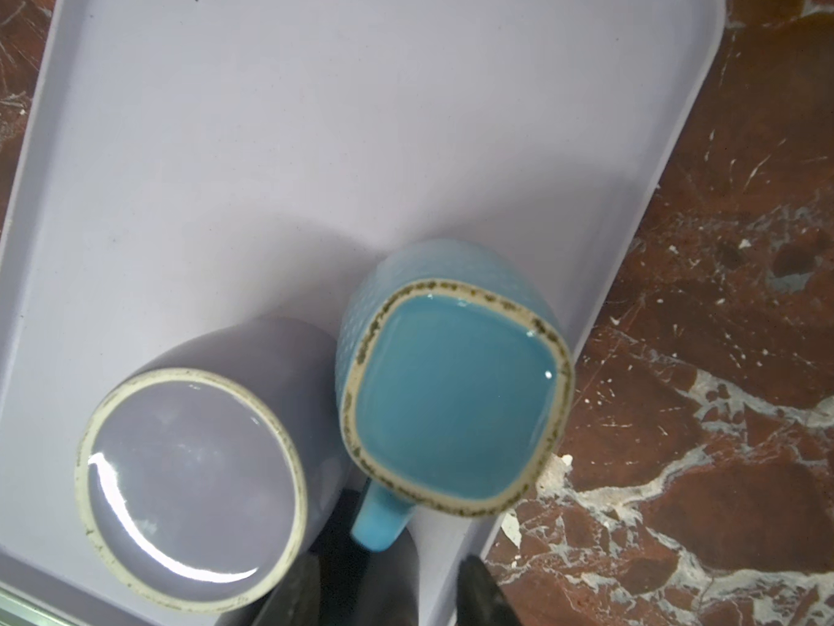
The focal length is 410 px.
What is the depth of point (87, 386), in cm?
21.9
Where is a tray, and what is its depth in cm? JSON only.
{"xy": [318, 126], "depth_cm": 19.2}
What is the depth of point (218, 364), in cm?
12.5
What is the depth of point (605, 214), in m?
0.183
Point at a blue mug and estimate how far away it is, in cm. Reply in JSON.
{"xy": [451, 399], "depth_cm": 9.4}
